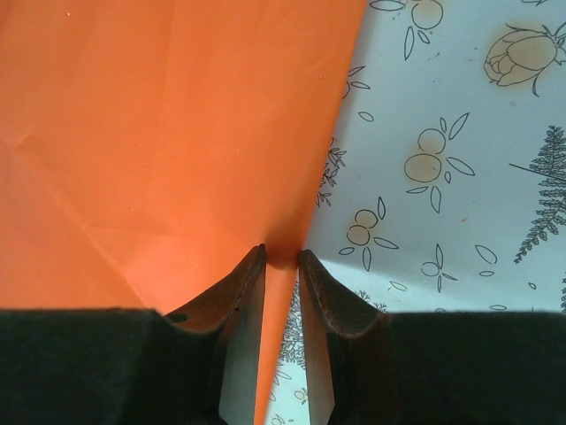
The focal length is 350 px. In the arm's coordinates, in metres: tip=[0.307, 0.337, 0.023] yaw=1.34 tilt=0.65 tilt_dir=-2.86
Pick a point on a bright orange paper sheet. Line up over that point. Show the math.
Bright orange paper sheet: pixel (165, 124)
Where the gripper would land: (286, 249)
Offset right in the image: about -0.058 m
Offset up in the image: about 0.053 m
Image right, in the arm's axes = (cos(yaw), sin(yaw)) = (cos(1.34), sin(1.34)) = (0.229, 0.973)
Image up, in the arm's axes = (-sin(yaw), cos(yaw)) = (-0.973, 0.229)
Move = offset right * image right + offset up * image up = -0.058 * (0.229, 0.973) + 0.053 * (-0.973, 0.229) = (-0.065, -0.044) m
Goal = tip + move = (0.307, 0.337) + (-0.065, -0.044) = (0.242, 0.293) m
Distance to move = sqrt((-0.065)^2 + (-0.044)^2) = 0.078 m
Lined up to begin with (within 0.02 m)? 0.078 >= 0.02, so no
